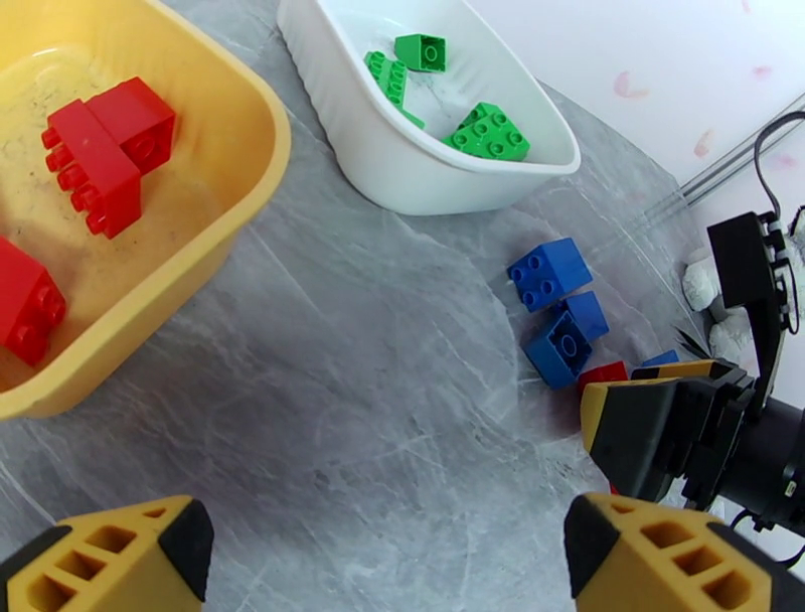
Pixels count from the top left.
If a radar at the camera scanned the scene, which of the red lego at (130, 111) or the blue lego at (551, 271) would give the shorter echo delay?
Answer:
The red lego
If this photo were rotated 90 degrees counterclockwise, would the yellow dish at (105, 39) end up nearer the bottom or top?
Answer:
Bottom
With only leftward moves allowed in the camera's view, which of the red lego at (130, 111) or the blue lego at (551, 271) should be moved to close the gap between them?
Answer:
The blue lego
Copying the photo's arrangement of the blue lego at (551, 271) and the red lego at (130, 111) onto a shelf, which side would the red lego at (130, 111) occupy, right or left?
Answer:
Left
